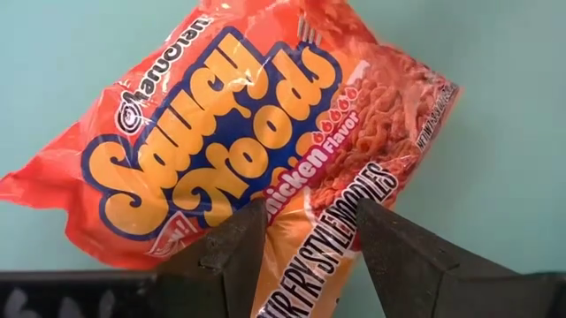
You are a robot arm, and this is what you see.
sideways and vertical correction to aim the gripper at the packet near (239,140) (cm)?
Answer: 2.6 cm to the left, 2.8 cm up.
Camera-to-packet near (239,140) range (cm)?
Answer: 10.2 cm.
